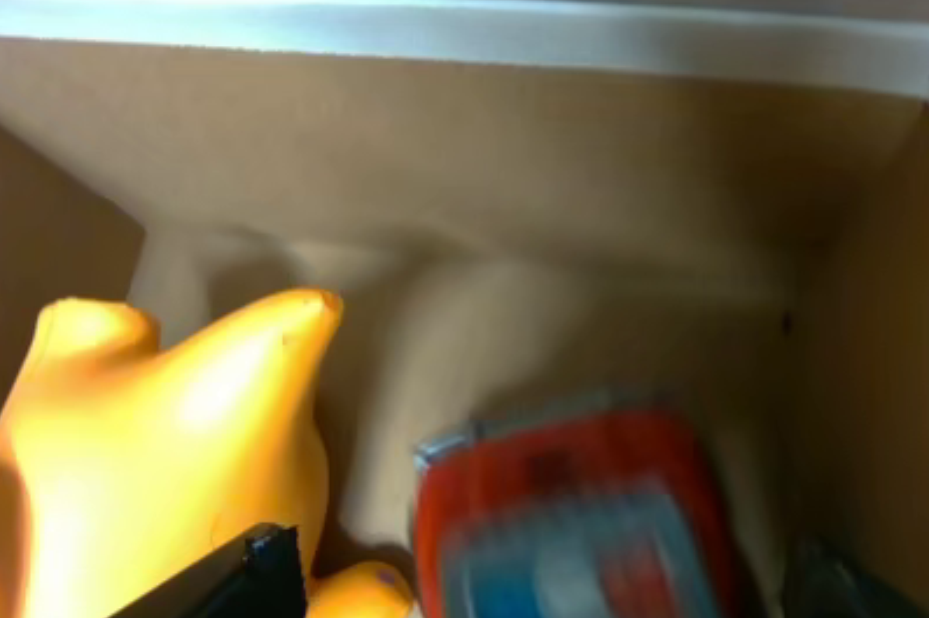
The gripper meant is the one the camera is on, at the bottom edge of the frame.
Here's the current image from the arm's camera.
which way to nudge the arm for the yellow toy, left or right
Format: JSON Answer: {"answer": "left"}
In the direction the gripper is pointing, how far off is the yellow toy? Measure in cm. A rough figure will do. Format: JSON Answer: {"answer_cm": 4}
